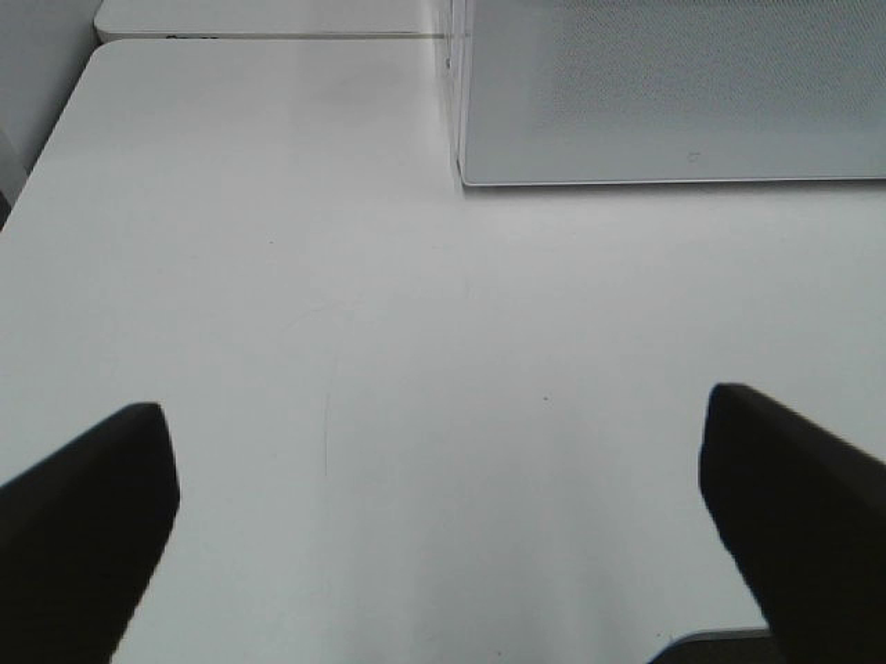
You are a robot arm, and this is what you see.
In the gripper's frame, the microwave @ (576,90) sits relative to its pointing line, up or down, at 4.2 cm up.
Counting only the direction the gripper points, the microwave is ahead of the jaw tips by 36.6 cm.
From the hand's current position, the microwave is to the right.
